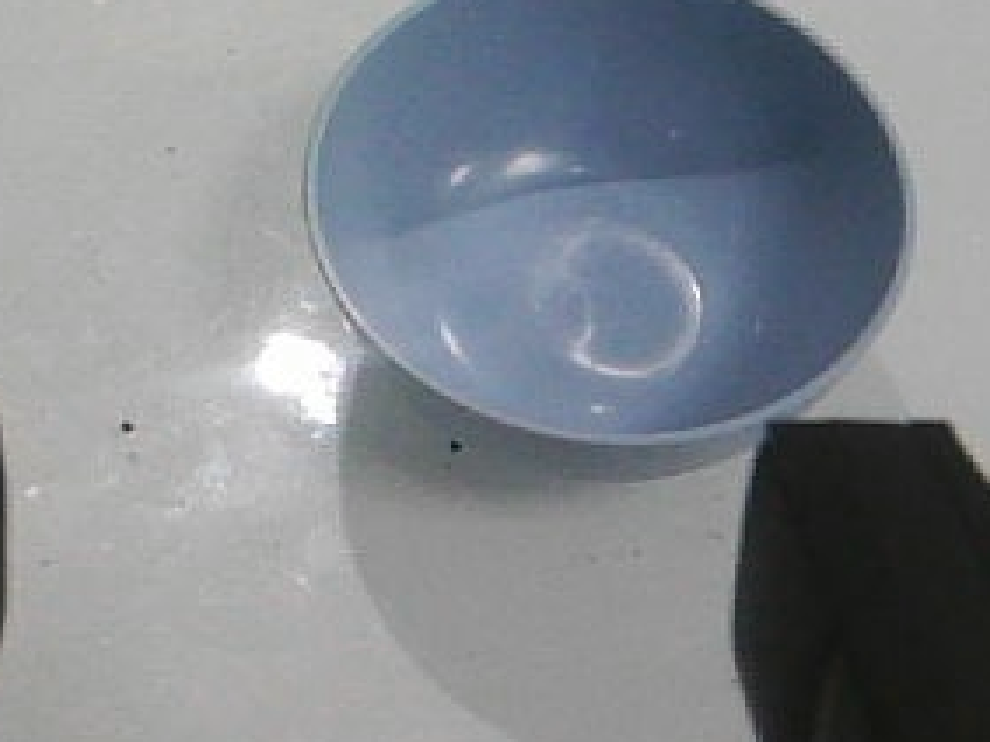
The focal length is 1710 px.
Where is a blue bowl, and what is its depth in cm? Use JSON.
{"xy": [610, 204], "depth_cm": 43.6}
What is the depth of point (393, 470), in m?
0.40
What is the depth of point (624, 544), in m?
0.39
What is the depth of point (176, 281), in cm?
43.2
